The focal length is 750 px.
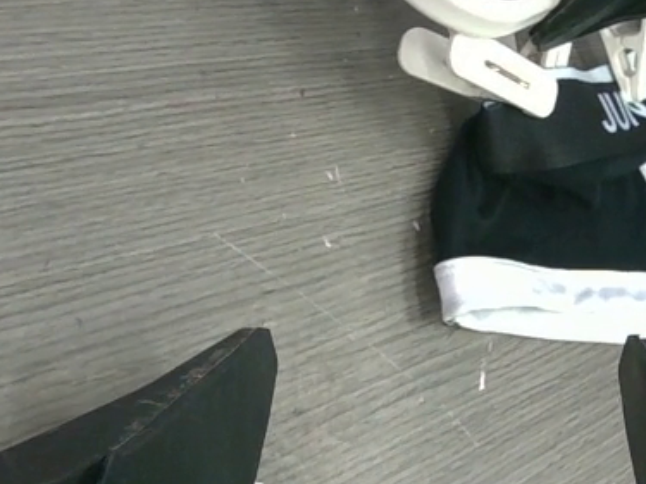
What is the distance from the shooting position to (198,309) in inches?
8.44

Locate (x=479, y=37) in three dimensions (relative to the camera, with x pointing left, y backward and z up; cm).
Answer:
(-4.4, -20.4, 5.7)

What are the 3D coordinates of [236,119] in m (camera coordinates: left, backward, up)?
(0.025, -0.232, 0.037)

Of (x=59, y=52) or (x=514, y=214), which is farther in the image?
(x=514, y=214)

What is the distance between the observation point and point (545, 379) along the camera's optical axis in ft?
0.86

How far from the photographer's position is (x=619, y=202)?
291 millimetres

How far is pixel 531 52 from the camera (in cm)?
23.4

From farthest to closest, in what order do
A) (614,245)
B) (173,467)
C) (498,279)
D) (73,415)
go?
(614,245)
(498,279)
(73,415)
(173,467)

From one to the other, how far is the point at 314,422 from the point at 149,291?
0.06 metres

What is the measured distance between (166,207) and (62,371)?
51 millimetres

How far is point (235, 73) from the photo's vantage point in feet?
0.77

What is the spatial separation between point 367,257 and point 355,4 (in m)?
0.09

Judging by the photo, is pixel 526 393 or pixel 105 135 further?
pixel 526 393

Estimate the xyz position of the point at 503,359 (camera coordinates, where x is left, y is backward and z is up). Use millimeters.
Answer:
(-64, -255, -41)

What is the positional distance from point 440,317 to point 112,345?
4.05 inches

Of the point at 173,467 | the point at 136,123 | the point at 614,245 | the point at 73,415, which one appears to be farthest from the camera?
the point at 614,245

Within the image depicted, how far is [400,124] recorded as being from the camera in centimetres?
25.8

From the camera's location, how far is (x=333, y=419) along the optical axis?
224mm

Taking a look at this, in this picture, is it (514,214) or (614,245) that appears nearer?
(514,214)

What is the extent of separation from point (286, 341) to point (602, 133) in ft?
0.45

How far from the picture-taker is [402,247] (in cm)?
24.8

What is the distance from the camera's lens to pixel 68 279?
20.2 centimetres

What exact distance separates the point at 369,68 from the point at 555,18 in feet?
0.22
